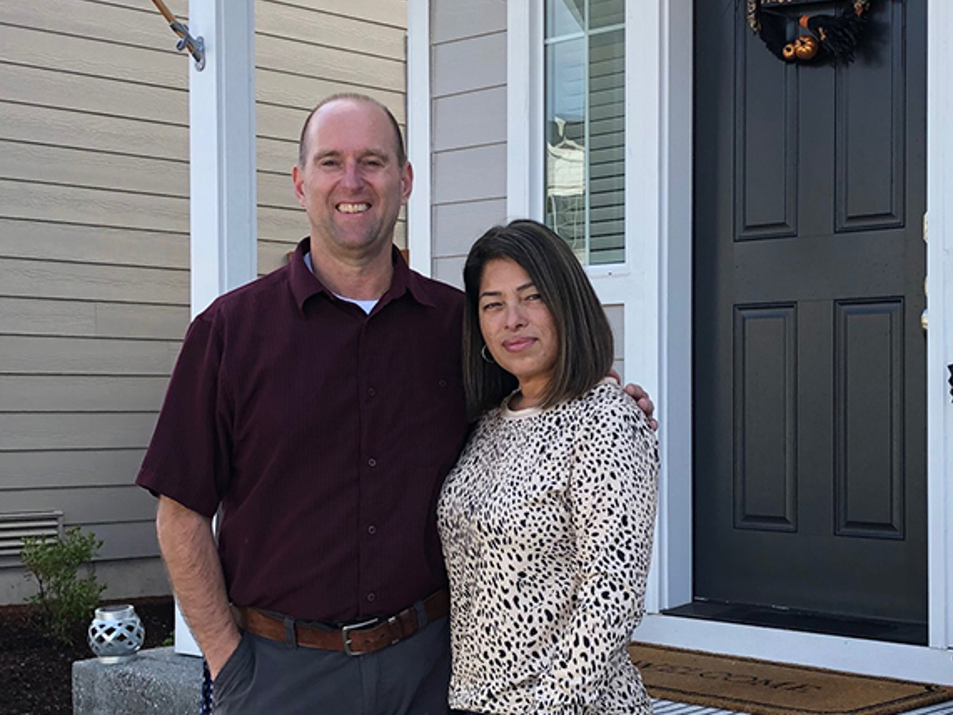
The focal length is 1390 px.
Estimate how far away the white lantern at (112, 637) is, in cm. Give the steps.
Endpoints: (115, 605), (115, 663)
Physical size ≈ 18.7 cm
Apparent size = 663 − 605 = 58 px
Depth = focal length × physical size ÷ apparent size = 1390 × 18.7 ÷ 58 = 448.2 cm
